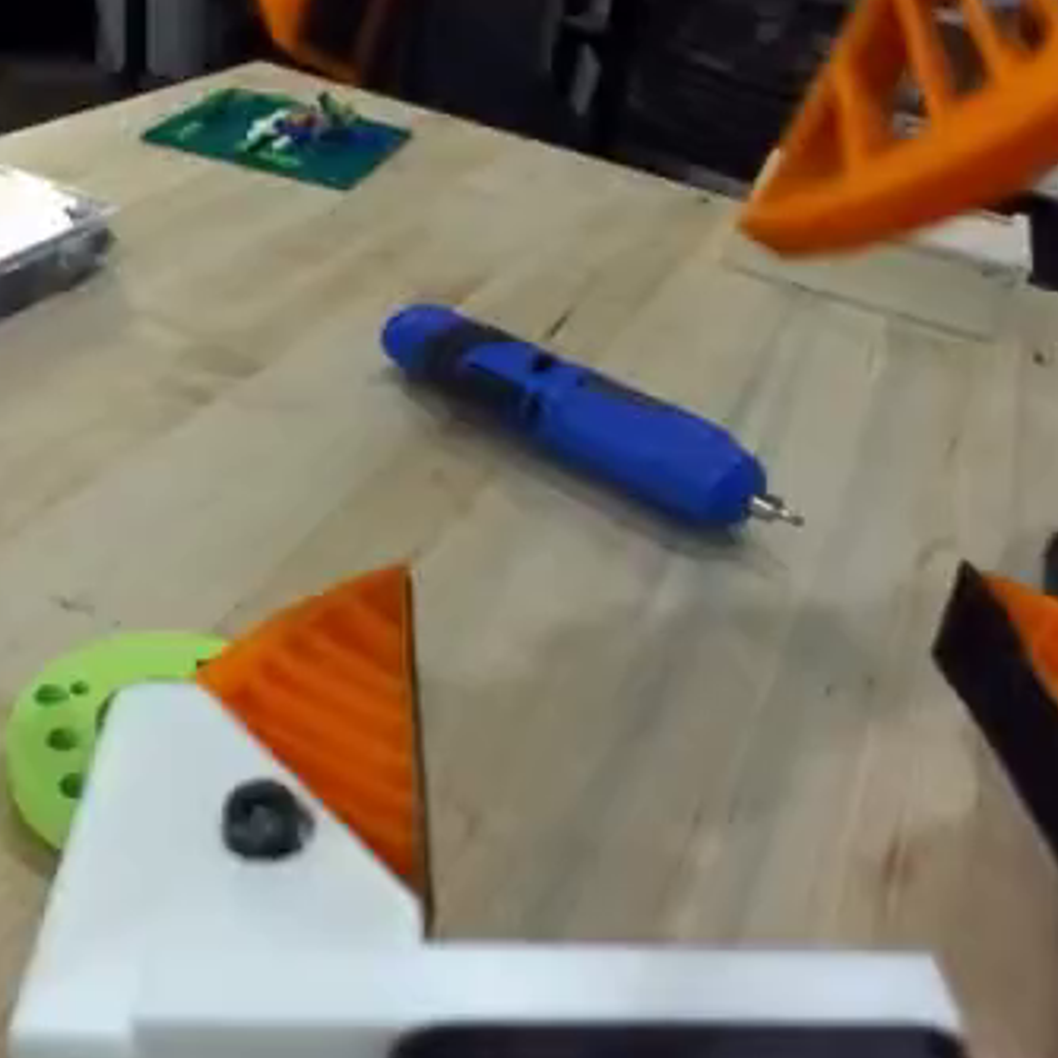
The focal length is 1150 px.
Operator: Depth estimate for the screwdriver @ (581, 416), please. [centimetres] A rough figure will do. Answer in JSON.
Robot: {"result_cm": 51}
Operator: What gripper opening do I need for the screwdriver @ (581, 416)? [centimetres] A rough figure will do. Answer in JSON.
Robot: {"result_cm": 4}
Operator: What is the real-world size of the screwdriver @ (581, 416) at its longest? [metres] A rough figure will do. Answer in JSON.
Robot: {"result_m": 0.21}
